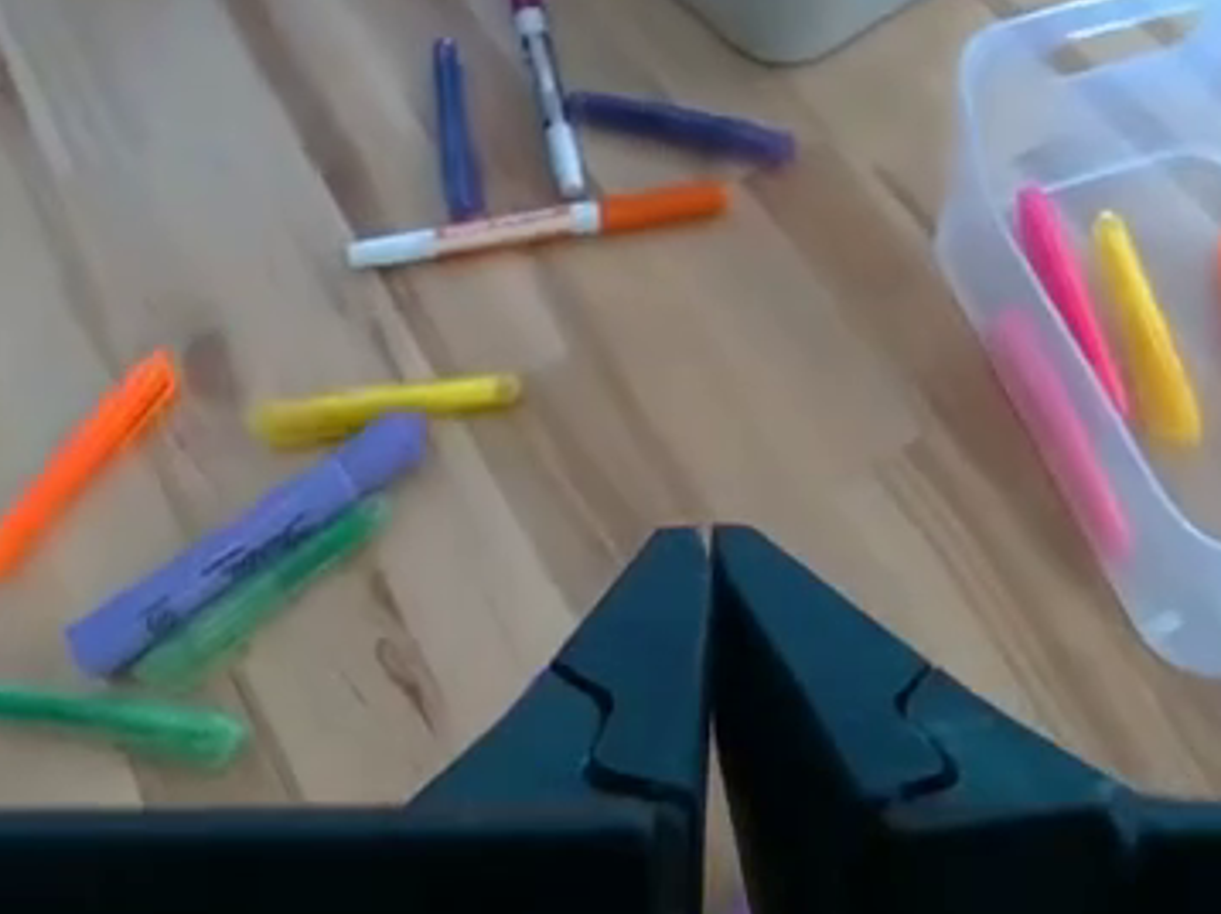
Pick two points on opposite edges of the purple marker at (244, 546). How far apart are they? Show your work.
Actual size ≈ 12.2 cm
Edges: (77, 660), (425, 425)
Size in the image = √((425 − 77)² + (660 − 425)²) = 420 px
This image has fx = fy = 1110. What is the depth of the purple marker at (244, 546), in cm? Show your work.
Depth = focal length × actual size / size in the image = 1110 × 12.2 / 420 = 32.2 cm
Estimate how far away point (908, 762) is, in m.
0.062
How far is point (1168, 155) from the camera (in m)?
0.406
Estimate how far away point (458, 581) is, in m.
0.338
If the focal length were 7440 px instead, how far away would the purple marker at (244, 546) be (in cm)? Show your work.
Depth = focal length × actual size / size in the image = 7440 × 12.2 / 420 = 216.1 cm
